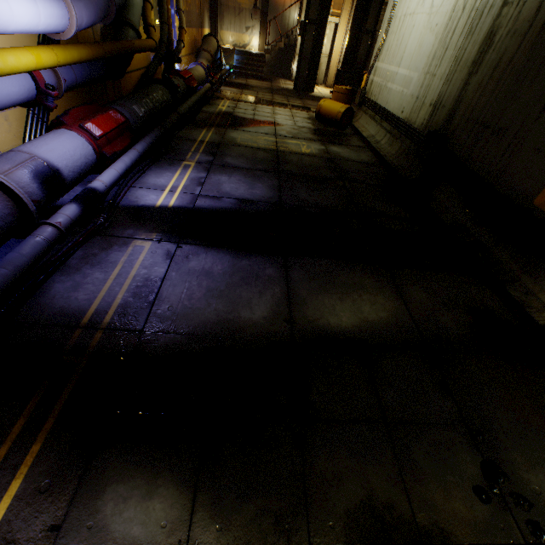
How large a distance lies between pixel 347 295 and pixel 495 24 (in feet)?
20.0

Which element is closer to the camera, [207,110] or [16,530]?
[16,530]

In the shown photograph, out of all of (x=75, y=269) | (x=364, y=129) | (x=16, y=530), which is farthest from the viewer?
(x=364, y=129)

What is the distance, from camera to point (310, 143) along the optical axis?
827cm

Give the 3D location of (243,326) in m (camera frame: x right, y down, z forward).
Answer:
(-0.31, 0.57, 2.88)

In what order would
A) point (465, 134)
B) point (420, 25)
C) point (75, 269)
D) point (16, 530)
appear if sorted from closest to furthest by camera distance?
point (16, 530), point (75, 269), point (465, 134), point (420, 25)

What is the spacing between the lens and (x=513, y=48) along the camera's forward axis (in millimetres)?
4656

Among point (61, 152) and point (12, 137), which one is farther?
point (12, 137)

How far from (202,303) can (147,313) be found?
1.84ft

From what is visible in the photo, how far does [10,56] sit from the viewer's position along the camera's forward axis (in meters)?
3.11

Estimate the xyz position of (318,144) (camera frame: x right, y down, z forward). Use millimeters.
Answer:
(1418, -3917, 8328)

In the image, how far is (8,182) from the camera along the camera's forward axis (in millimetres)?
3006

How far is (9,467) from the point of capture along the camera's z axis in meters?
1.79

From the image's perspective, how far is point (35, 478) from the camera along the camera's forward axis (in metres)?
1.77

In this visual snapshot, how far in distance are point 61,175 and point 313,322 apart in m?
3.98

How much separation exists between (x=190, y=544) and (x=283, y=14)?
84.4 feet

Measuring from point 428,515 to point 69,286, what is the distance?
3.80m

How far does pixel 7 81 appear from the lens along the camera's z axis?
3.47m

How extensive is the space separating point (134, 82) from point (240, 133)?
12.4 feet

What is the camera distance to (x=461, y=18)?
6.00 m

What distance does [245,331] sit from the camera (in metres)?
2.84

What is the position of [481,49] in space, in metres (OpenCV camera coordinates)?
(4.11, -4.37, 5.35)
